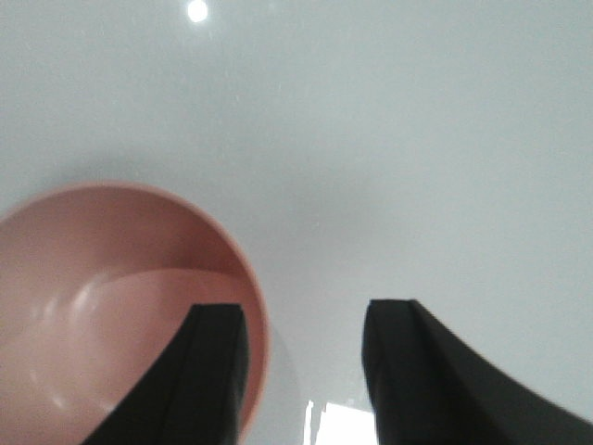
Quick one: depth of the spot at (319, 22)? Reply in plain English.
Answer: From the lens, the spot at (319, 22) is about 26.5 cm away.
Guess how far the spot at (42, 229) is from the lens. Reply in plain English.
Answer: The spot at (42, 229) is at a depth of 19.0 cm.
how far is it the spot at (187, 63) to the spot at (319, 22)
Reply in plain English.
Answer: The estimated distance from the spot at (319, 22) to the spot at (187, 63) is 7.9 cm.
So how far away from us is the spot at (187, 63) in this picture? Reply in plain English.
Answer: The distance from the camera to the spot at (187, 63) is 26.0 cm.
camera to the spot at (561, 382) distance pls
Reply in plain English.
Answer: The depth of the spot at (561, 382) is 24.6 cm.
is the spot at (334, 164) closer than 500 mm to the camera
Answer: yes
